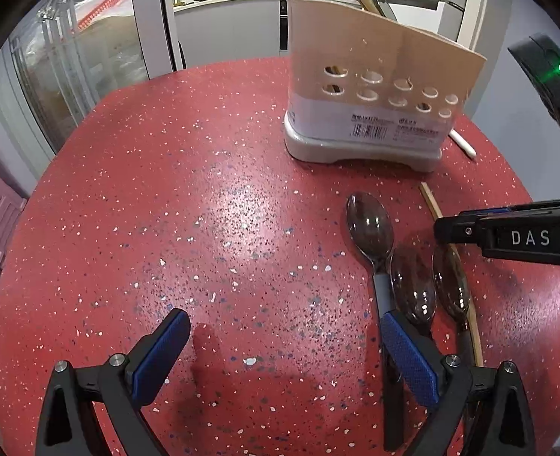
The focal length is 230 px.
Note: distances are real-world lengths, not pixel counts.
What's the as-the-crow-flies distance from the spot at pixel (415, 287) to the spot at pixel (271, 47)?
1970 millimetres.
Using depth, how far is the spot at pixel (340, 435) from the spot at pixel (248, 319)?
85 millimetres.
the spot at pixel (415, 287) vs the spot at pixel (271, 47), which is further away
The spot at pixel (271, 47).
